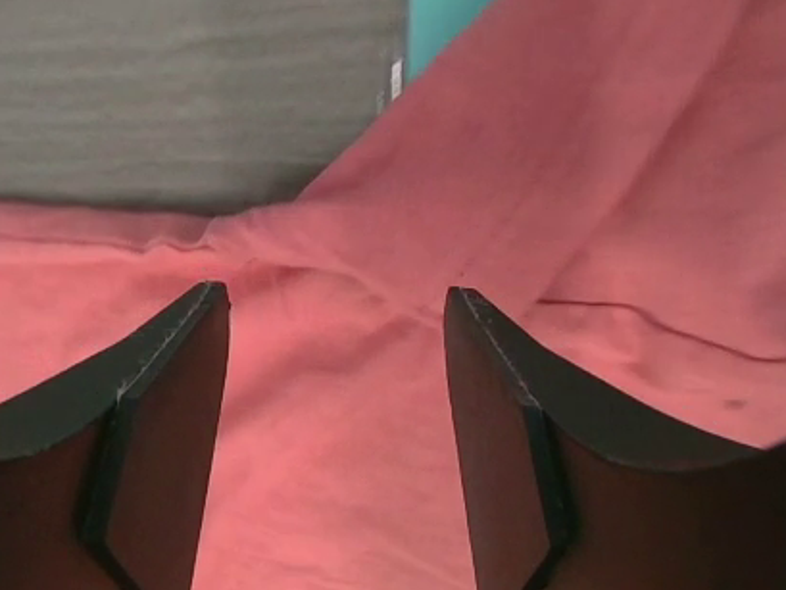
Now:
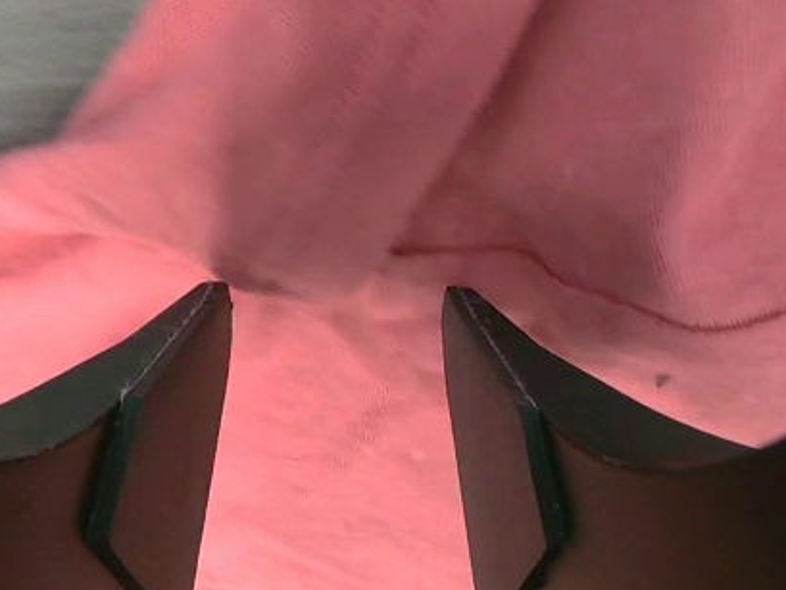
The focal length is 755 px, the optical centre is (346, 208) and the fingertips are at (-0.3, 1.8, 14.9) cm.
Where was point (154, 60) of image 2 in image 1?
[386, 148]
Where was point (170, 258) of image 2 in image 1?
[366, 293]
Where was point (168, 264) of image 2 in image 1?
[360, 298]
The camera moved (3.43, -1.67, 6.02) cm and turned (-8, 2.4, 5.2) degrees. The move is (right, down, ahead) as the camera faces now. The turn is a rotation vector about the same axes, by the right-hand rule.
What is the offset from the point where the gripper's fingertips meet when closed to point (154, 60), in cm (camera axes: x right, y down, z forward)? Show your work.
Match in image 1: (386, 148)
Lens distortion: small
Corrected for the turn = (386, 148) rotated by (8, -2.4, -5.2) degrees = (344, 38)
Shift in x = 344 − 154 = 190 px
Pixels from centre = 344 − 346 = -2 px
Depth = (focal length × move right − pixels from centre × move ahead) / shift = (755 × 3.43 − (-2) × 6.02) / 190 = (2589.65 − (-12.04)) / 190 = 2601.69 / 190 = 13.7 cm
Right of the camera = (x − centre x) × depth / focal length = (154 − 346) × 13.7 / 755 = -3.5 cm
Down from the camera = (y − centre y) × depth / focal length = (60 − 208) × 13.7 / 755 = -2.7 cm
Offset = (right, down, depth) − fingertips = (-3.5, -2.7, 13.7) − (-0.3, 1.8, 14.9) = (-3.2, -4.5, -1.2) cm
Between the fingers? no
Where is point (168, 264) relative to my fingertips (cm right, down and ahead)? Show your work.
Match in image 1: (360, 298)
Lens distortion: small
Corrected for the turn = (360, 298) rotated by (8, -2.4, -5.2) degrees = (332, 192)
Shift in x = 332 − 168 = 164 px
Pixels from centre = 332 − 346 = -14 px
Depth = (focal length × move right − pixels from centre × move ahead) / shift = (755 × 3.43 − (-14) × 6.02) / 164 = (2589.65 − (-84.28)) / 164 = 2673.93 / 164 = 16.3 cm
Right of the camera = (x − centre x) × depth / focal length = (168 − 346) × 16.3 / 755 = -3.8 cm
Down from the camera = (y − centre y) × depth / focal length = (264 − 208) × 16.3 / 755 = 1.2 cm
Offset = (right, down, depth) − fingertips = (-3.8, 1.2, 16.3) − (-0.3, 1.8, 14.9) = (-3.5, -0.6, 1.4) cm
Between the fingers? maybe
